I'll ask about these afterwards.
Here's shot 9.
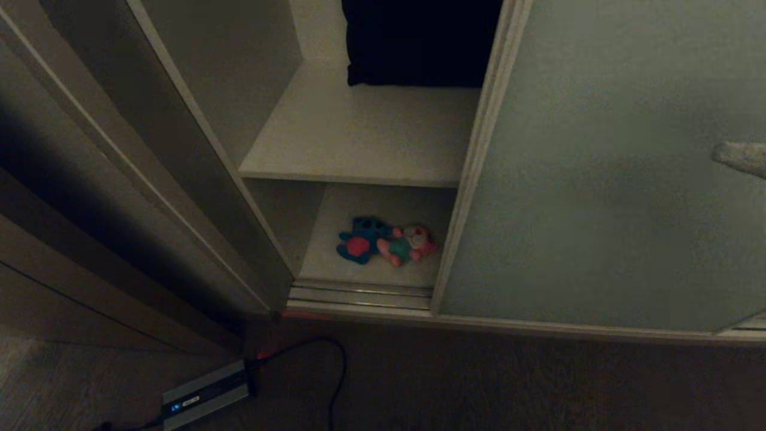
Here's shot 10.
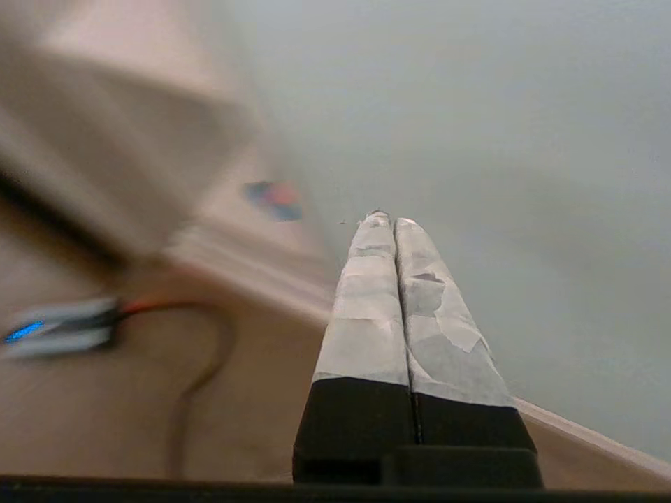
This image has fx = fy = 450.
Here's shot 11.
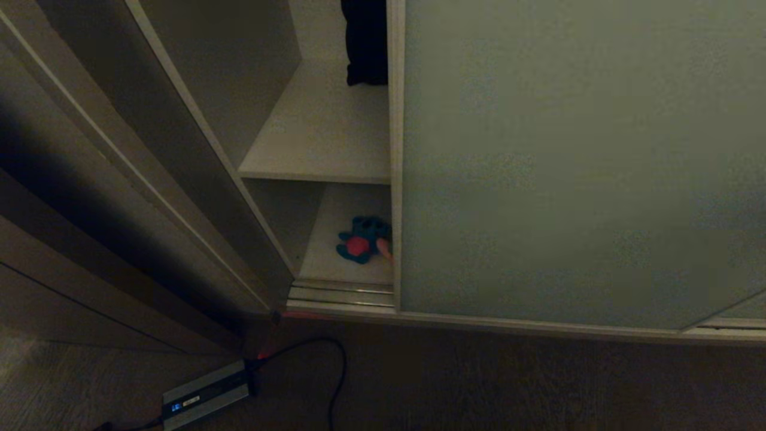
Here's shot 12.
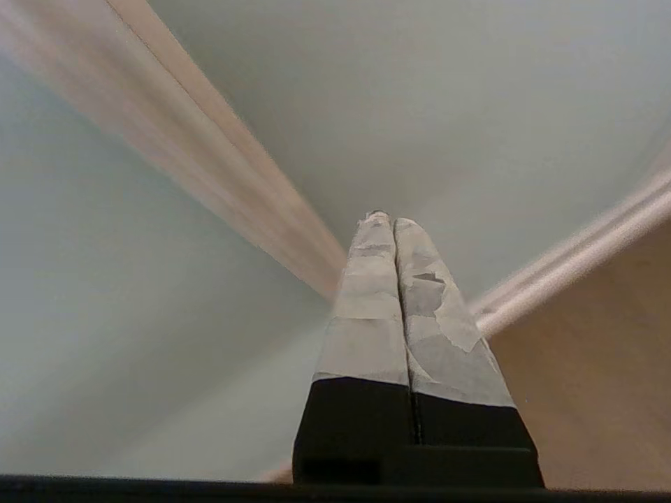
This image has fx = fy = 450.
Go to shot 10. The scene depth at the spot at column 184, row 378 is 37.1 in.
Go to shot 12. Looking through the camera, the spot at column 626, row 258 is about 33.0 in away.
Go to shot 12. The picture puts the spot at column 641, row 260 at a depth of 32.9 in.
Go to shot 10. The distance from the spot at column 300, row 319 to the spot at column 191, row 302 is 10.0 in.
